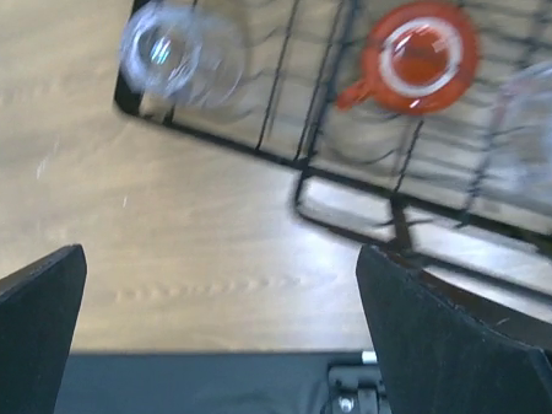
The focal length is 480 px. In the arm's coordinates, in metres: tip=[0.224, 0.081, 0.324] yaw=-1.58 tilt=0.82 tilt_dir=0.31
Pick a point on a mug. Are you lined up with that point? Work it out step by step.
Mug: pixel (417, 59)
Going straight down, the gripper lands at: (325, 177)
Gap right in the image ≈ 0.069 m
Gap up in the image ≈ 0.089 m
Image right, in the arm's axes = (cos(yaw), sin(yaw)) = (cos(-1.58), sin(-1.58)) = (-0.009, -1.000)
Image up, in the arm's axes = (-sin(yaw), cos(yaw)) = (1.000, -0.009)
Move = gap right * image right + gap up * image up = 0.069 * (-0.009, -1.000) + 0.089 * (1.000, -0.009) = (0.088, -0.070) m
New position = tip + move = (0.224, 0.081) + (0.088, -0.070) = (0.312, 0.011) m
Distance to move = sqrt(0.088^2 + (-0.070)^2) = 0.112 m
Lined up (within 0.02 m)? 0.112 >= 0.02, so no
